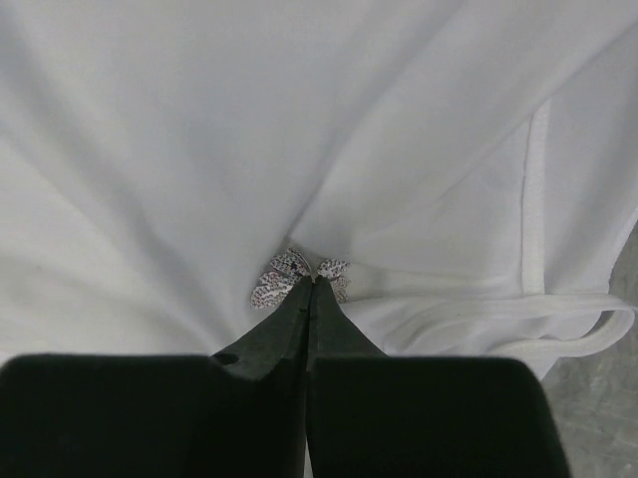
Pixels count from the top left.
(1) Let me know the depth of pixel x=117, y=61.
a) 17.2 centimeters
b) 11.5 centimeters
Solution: b) 11.5 centimeters
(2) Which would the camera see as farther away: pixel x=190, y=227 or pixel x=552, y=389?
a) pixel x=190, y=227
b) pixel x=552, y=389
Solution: b) pixel x=552, y=389
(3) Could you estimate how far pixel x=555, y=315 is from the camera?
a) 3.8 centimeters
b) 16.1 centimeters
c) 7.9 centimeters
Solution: b) 16.1 centimeters
